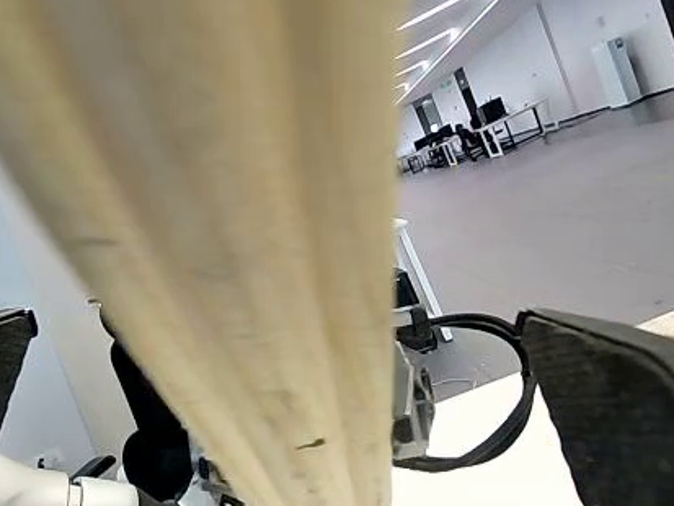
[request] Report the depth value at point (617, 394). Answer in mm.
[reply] ~73mm
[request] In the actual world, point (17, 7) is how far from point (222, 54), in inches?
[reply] ~0.6in
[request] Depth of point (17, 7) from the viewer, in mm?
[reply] ~36mm
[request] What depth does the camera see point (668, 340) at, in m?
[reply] ~0.073m
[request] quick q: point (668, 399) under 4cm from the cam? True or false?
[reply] false
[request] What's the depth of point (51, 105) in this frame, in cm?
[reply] ~4.0cm
